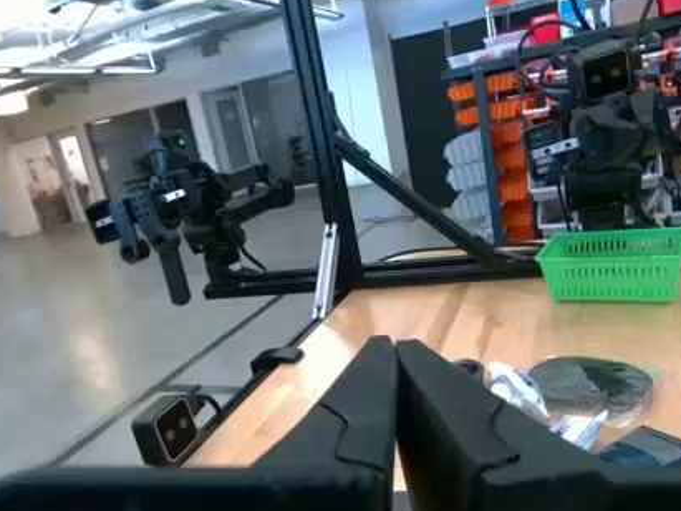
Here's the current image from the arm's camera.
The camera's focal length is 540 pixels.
[INFO] the toiletries at [575, 390] observed depth (feet): 1.4
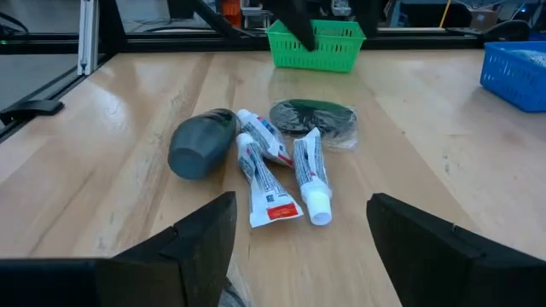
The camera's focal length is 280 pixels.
[INFO] the point at [325, 26] observed depth (feet): 1.6
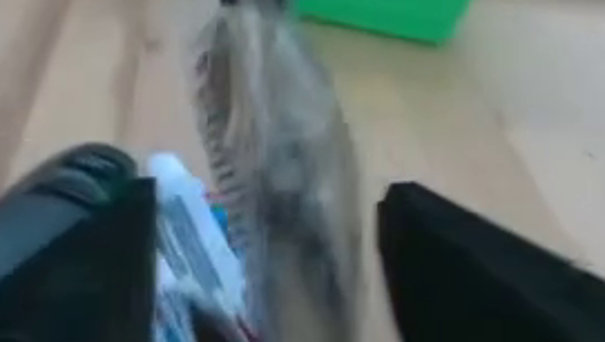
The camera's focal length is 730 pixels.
[INFO] the point at [396, 177] observed depth (feet): 1.1
